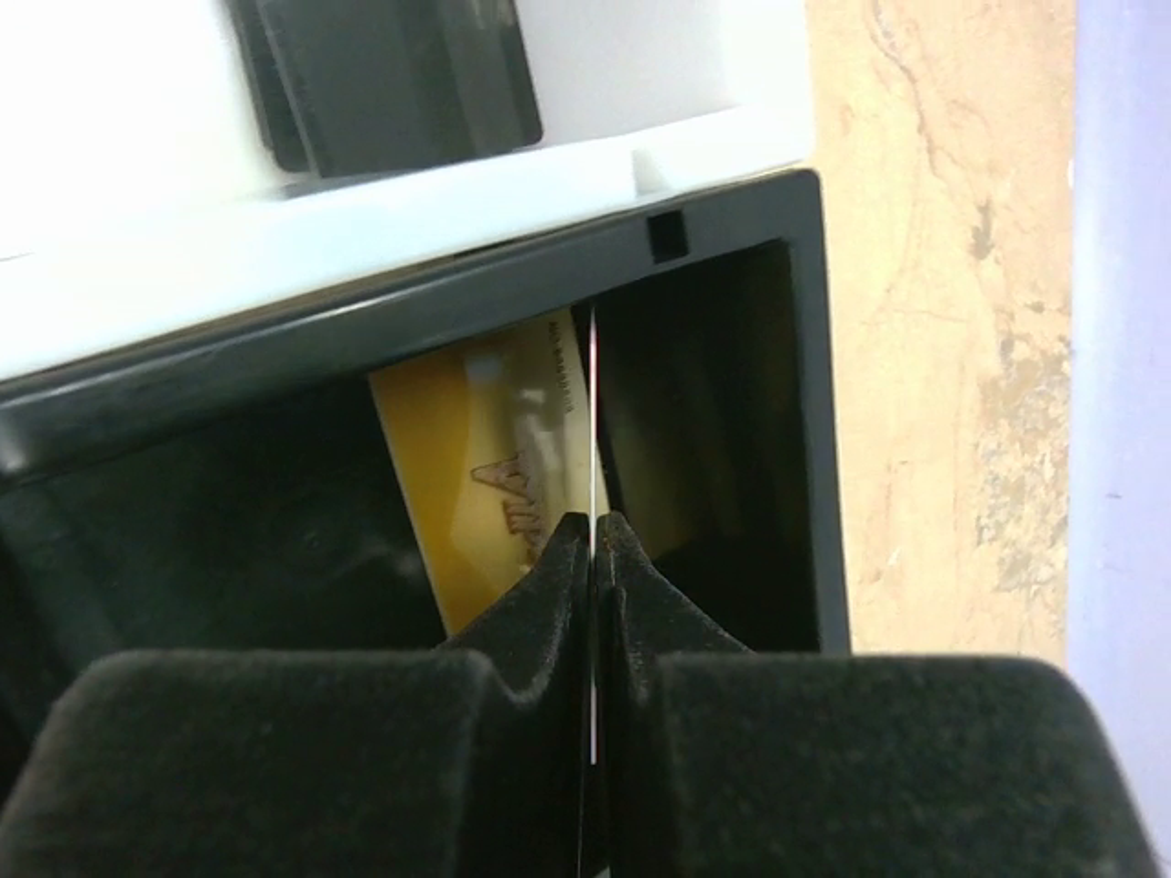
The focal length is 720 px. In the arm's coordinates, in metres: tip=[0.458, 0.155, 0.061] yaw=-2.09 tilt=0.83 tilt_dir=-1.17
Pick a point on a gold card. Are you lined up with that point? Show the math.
Gold card: at (485, 485)
Where the gripper would land, going straight down: (497, 473)
Offset right in the picture ≈ -0.003 m
Offset up in the picture ≈ -0.003 m
Picture right, in the arm's axes = (cos(yaw), sin(yaw)) = (cos(-2.09), sin(-2.09)) = (-0.496, -0.868)
Picture up, in the arm's axes = (-sin(yaw), cos(yaw)) = (0.868, -0.496)
Move = offset right × picture right + offset up × picture up = -0.003 × (-0.496, -0.868) + (-0.003) × (0.868, -0.496) = (-0.001, 0.004) m
Goal = tip + move = (0.458, 0.155) + (-0.001, 0.004) = (0.457, 0.159) m
Length of the move = √((-0.001)² + 0.004²) = 0.004 m
Lined up (within 0.02 m)? 0.004 < 0.02, so yes
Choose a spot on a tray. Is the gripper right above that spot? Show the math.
Tray: at (827, 403)
Where the gripper would land, going straight down: (497, 473)
Offset right in the picture ≈ 0.033 m
Offset up in the picture ≈ 0.026 m
Picture right, in the arm's axes = (cos(yaw), sin(yaw)) = (cos(-2.09), sin(-2.09)) = (-0.496, -0.868)
Picture up, in the arm's axes = (-sin(yaw), cos(yaw)) = (0.868, -0.496)
Move = offset right × picture right + offset up × picture up = 0.033 × (-0.496, -0.868) + 0.026 × (0.868, -0.496) = (0.006, -0.042) m
Goal = tip + move = (0.458, 0.155) + (0.006, -0.042) = (0.464, 0.113) m
Length of the move = √(0.006² + (-0.042)²) = 0.042 m
Lined up (within 0.02 m)? 0.042 ≥ 0.02, so no
